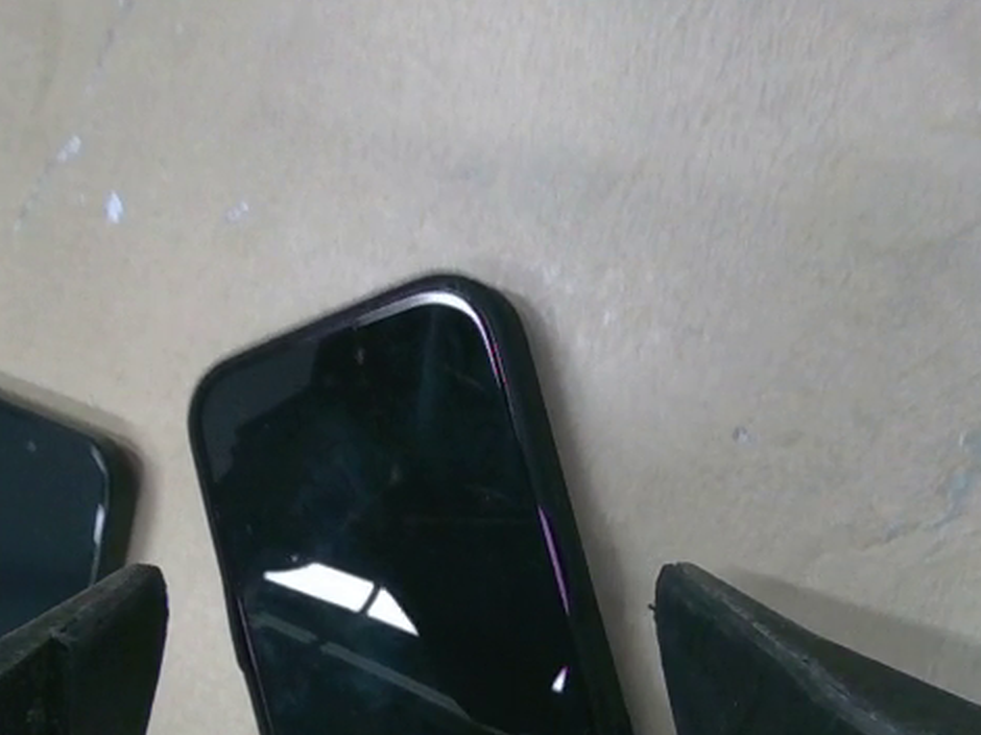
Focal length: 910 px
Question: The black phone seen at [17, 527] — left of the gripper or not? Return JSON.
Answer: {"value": true}

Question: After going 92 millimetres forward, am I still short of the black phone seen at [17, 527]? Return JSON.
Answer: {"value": false}

